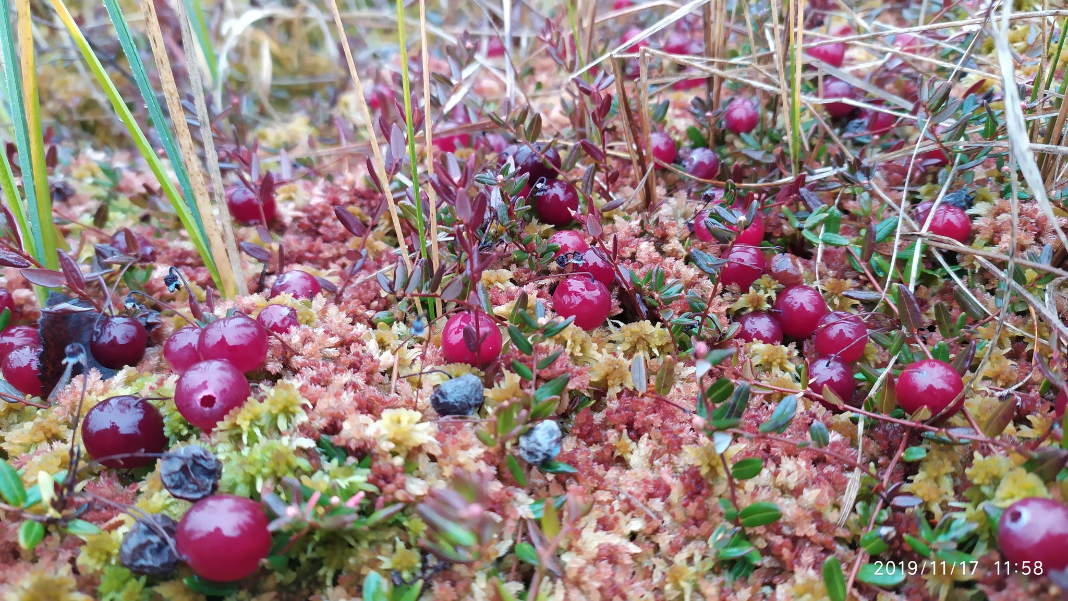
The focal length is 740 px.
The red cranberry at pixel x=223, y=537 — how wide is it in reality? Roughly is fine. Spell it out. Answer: twelve millimetres
